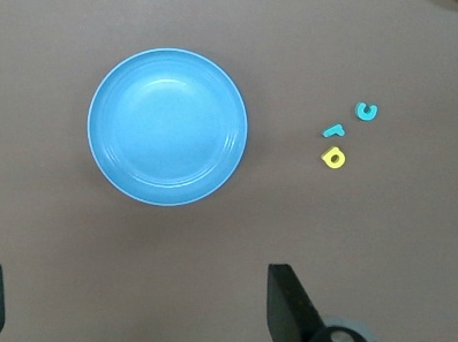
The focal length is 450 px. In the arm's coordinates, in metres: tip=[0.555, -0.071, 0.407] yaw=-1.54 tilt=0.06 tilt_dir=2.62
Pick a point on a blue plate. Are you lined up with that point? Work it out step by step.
Blue plate: at (167, 112)
Going straight down, the gripper lands at: (167, 110)
Error right in the picture: about 0.001 m
Error up in the picture: about -0.003 m
Picture right, in the arm's axes = (cos(yaw), sin(yaw)) = (cos(-1.54), sin(-1.54)) = (0.031, -1.000)
Picture up, in the arm's axes = (-sin(yaw), cos(yaw)) = (1.000, 0.031)
Move = error right * picture right + error up * picture up = 0.001 * (0.031, -1.000) + (-0.003) * (1.000, 0.031) = (-0.003, -0.001) m
Goal = tip + move = (0.555, -0.071) + (-0.003, -0.001) = (0.552, -0.072) m
Length of the move = sqrt((-0.003)^2 + (-0.001)^2) = 0.003 m
Lined up (within 0.02 m)? 0.003 < 0.02, so yes
